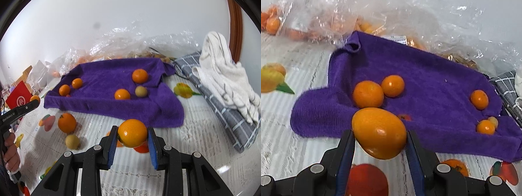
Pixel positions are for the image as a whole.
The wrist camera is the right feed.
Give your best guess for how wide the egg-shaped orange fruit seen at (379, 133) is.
3.1 centimeters
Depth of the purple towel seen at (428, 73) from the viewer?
36.0 centimeters
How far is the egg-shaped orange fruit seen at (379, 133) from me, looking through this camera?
10.7 centimeters
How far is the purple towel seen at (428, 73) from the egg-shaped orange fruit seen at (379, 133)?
27.9 centimeters
